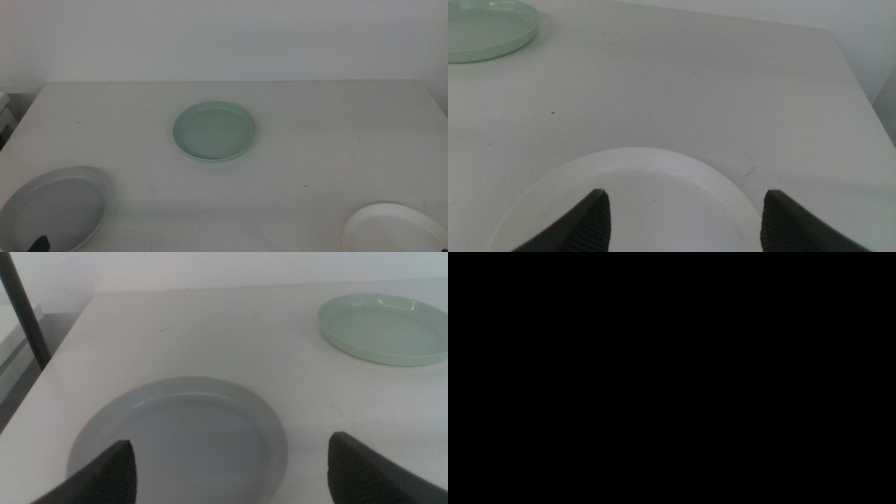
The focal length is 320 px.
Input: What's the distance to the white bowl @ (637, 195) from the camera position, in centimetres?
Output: About 25.3 cm.
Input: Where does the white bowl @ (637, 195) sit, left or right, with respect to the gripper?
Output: Left.
